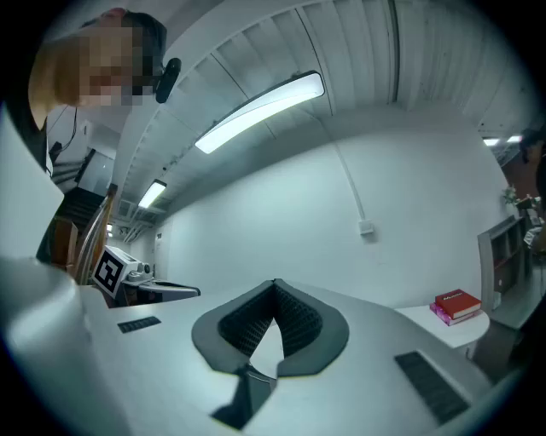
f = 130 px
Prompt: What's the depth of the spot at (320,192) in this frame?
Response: 40.4 inches.

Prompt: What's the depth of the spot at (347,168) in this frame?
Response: 37.9 inches.

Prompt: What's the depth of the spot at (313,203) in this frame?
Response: 40.7 inches.

